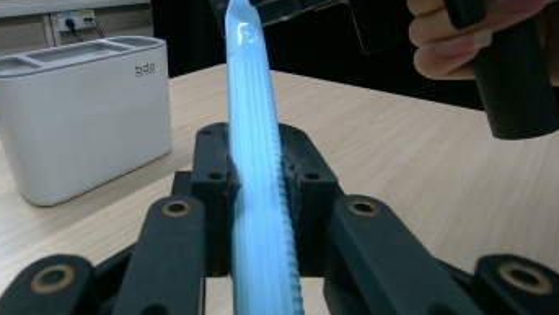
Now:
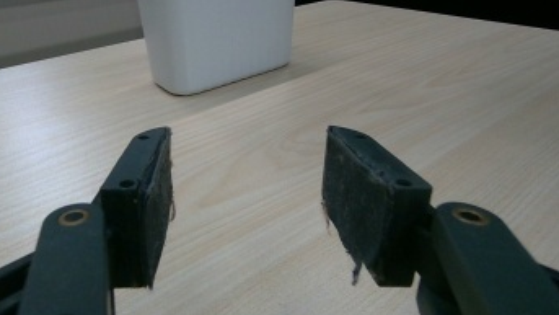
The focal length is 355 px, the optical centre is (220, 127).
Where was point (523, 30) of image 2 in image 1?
[386, 96]
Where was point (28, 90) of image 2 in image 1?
out of view
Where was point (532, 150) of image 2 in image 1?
hidden
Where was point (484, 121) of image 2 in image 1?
hidden
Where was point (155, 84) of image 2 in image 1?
[18, 192]
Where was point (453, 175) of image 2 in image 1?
[310, 293]
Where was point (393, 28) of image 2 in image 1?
[278, 98]
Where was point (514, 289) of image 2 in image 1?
on the gripper
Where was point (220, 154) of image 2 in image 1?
hidden
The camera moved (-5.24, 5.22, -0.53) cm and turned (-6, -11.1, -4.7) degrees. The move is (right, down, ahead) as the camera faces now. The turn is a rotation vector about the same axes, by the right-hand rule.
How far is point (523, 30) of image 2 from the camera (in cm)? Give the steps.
In image 1: (386, 96)
Lens distortion: small
With the camera's turn undone = (386, 96) rotated by (6, 11.1, 4.7) degrees = (487, 71)
Shift in y = 71 − 30 = 41 px
Pixels from centre = 71 − 127 = -56 px
Depth = (focal length × move down − pixels from centre × move ahead) / shift = (355 × 5.22 − (-56) × (-0.53)) / 41 = (1853.1 − 29.68) / 41 = 1823.42 / 41 = 44.5 cm
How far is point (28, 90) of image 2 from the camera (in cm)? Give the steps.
In image 1: out of view, so can't triangulate
Estimated depth ≈ 35.4 cm
